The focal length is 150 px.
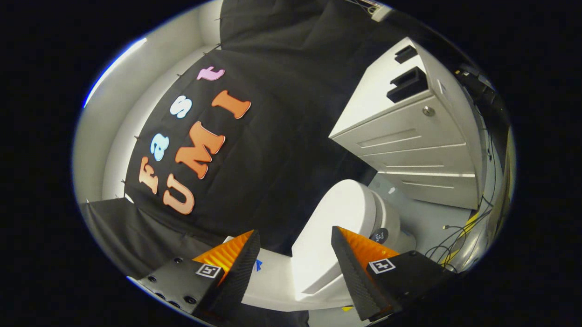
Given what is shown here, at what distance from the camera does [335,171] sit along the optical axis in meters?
1.059

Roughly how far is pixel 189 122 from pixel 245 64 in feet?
2.382

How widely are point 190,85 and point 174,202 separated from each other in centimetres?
121.8

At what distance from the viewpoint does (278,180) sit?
102.6cm

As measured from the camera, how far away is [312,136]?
3.365 ft

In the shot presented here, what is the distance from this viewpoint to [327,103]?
1008 mm

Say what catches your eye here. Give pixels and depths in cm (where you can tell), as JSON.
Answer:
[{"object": "drawer cabinet", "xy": [411, 145], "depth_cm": 23.9}, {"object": "white toilet lid", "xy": [337, 207]}]

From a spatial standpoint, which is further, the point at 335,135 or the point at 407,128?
the point at 335,135

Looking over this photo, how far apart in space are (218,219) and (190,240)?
1.429 feet

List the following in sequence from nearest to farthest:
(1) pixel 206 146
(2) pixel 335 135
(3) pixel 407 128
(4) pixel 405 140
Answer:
(3) pixel 407 128 → (4) pixel 405 140 → (2) pixel 335 135 → (1) pixel 206 146

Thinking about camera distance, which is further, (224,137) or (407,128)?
(224,137)

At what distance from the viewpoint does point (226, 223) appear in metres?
1.032

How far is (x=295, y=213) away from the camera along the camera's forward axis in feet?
3.513

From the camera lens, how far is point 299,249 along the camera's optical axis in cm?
47.8

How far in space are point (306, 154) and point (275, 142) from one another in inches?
8.95

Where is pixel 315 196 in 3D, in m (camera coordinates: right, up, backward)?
(0.176, -0.275, -1.066)

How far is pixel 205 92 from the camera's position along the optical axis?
3.233ft

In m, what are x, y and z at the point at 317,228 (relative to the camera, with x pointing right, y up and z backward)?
(0.087, -0.246, -0.461)
